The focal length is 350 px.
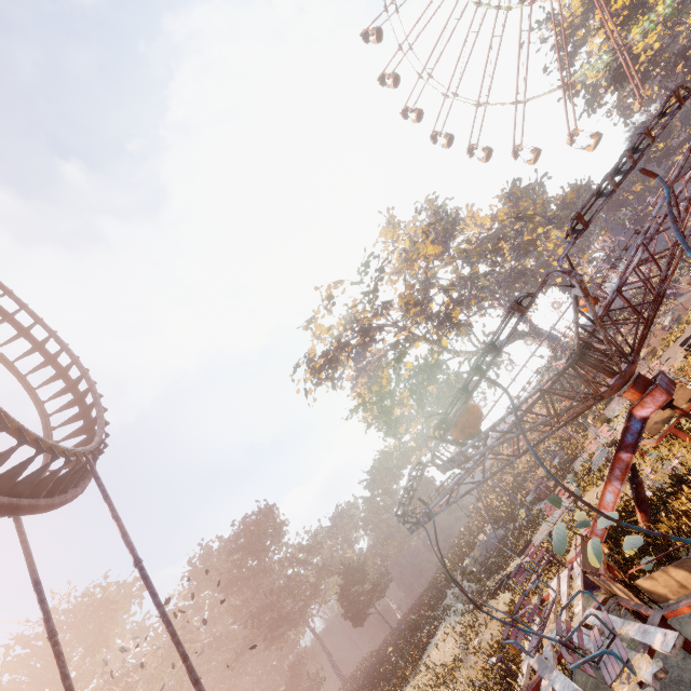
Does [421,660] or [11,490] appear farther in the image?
[421,660]

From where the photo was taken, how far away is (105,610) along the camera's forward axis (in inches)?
1912

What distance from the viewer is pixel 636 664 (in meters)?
4.31

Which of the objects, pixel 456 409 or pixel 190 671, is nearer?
pixel 456 409

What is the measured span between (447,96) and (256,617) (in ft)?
226

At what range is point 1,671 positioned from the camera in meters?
41.1

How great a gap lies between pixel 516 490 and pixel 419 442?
23179mm

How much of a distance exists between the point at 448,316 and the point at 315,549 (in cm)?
3971

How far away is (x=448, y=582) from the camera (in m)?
24.9

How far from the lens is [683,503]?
22.5 ft

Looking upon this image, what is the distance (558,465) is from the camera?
25.8 metres

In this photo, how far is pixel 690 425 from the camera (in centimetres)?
934

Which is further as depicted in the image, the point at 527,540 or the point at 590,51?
the point at 590,51

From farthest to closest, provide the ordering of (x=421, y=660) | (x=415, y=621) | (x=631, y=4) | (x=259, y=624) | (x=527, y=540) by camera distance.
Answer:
(x=259, y=624) > (x=631, y=4) > (x=415, y=621) > (x=527, y=540) > (x=421, y=660)

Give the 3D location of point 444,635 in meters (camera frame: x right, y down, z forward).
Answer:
(4.63, 13.60, 16.20)

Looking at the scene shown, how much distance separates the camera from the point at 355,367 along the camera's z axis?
113ft

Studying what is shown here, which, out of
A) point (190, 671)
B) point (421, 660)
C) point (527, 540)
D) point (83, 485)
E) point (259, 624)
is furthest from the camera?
point (259, 624)

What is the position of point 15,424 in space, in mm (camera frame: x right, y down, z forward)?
(-6623, 1593, 6938)

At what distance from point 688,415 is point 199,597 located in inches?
3081

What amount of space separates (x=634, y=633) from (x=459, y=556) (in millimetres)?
29538

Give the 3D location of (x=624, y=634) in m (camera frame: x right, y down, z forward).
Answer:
(4.00, 4.14, 4.96)

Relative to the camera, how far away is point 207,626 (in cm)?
6550

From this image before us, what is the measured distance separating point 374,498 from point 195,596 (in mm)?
37328
